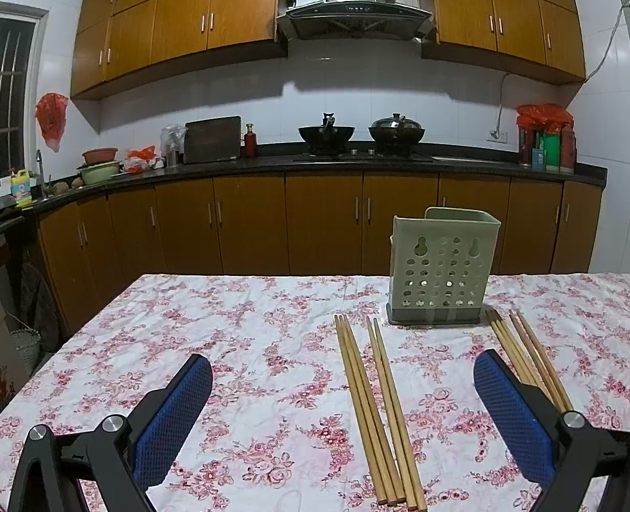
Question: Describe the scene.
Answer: This is a kitchen with brown wooden cabinets, a dark countertop and white walls. In front is a surface covered in a pink and white floral cloth, holding chopsticks and a pale green holder with holes. Two gripper fingers with blue pads reach in from the sides.

Question: In the actual world, point column 541, row 130 is how far from the table at column 253, row 311? Give it in centimeters. Reply in plain English.
Answer: Estimated: 213 cm.

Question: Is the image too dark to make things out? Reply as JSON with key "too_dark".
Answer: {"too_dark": false}

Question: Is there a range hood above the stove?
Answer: Yes, there is a range hood above the stove.

Question: How much extra depth does point column 222, row 204 have over point column 430, row 375? Give it in centimeters. Reply in plain English.
Answer: Approximately 125 cm.

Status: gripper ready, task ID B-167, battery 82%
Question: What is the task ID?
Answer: The task ID is B-167.

